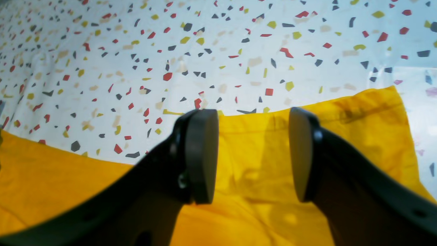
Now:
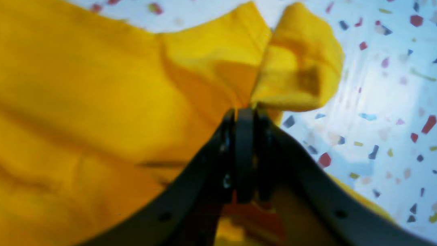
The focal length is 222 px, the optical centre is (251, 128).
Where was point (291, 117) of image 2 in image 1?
hidden
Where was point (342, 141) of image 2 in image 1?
hidden
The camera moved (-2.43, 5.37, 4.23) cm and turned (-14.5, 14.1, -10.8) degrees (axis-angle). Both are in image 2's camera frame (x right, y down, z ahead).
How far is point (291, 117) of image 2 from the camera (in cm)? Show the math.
Same point in image 1: hidden, so can't triangulate
Depth by eye ≈ 20.5 cm
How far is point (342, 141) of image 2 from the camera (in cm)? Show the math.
Same point in image 1: hidden, so can't triangulate
Depth by eye ≈ 21.0 cm
